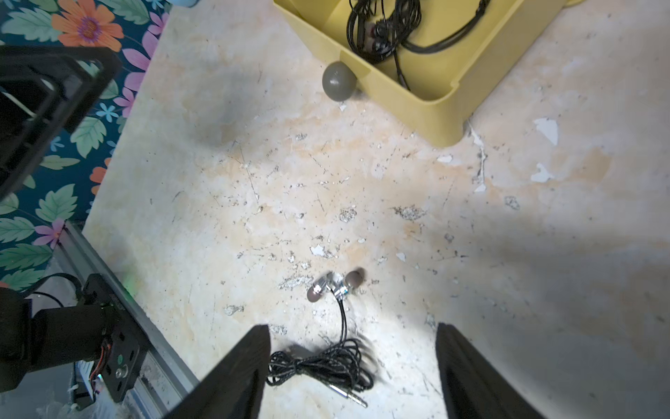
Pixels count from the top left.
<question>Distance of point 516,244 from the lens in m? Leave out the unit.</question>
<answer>0.147</answer>
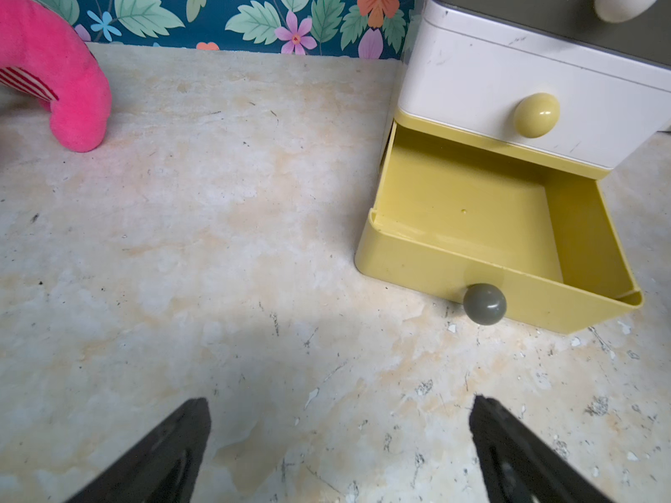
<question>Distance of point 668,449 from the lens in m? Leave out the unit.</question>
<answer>0.196</answer>
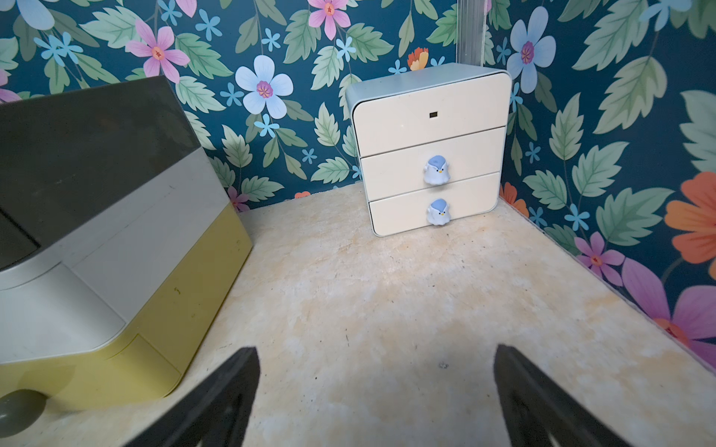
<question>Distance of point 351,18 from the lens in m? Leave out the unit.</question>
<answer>0.399</answer>
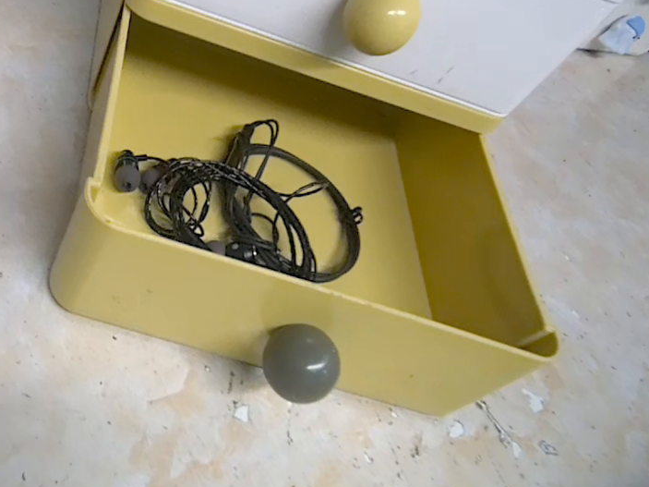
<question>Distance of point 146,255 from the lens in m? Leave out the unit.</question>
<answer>0.215</answer>
